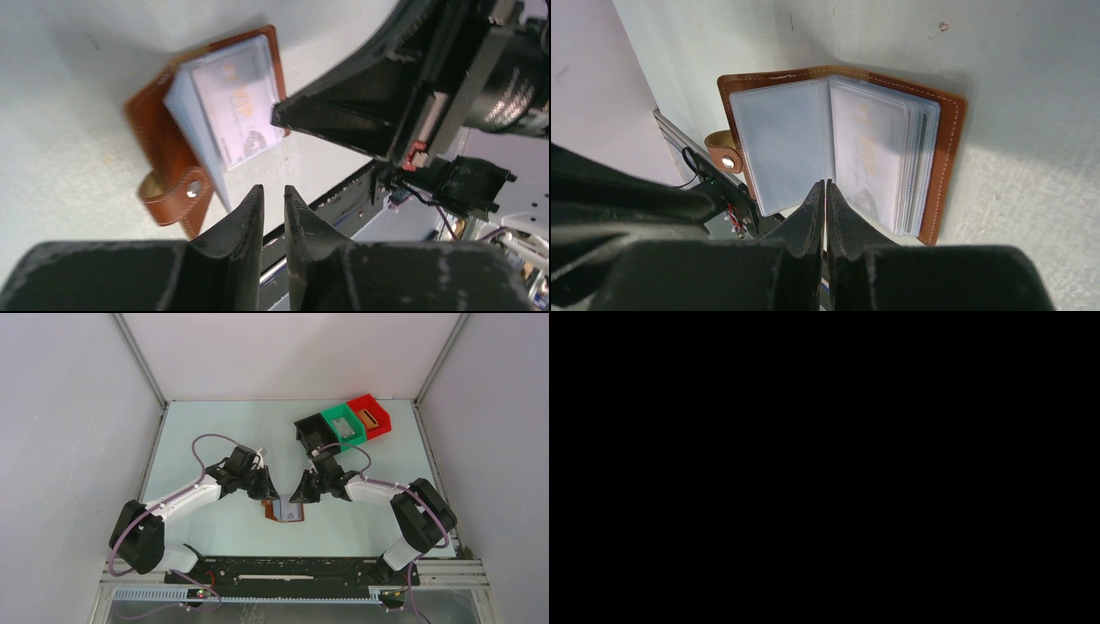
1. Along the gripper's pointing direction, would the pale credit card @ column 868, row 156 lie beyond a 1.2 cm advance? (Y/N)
Y
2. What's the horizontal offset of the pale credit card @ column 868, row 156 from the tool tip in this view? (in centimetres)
I'd say 2.7 cm to the right.
